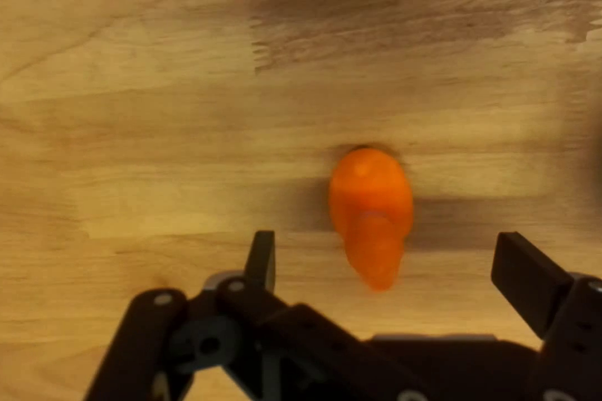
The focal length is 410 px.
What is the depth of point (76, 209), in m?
0.220
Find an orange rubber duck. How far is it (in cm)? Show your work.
Location: (371, 189)
Edges: (331, 219), (413, 219)
Apparent size = 413 - 331 = 82 px
True size: about 3.6 cm
Depth = focal length * true size / apparent size = 410 * 3.6 / 82 = 18.0 cm
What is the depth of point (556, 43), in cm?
15.9
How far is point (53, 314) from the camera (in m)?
0.258
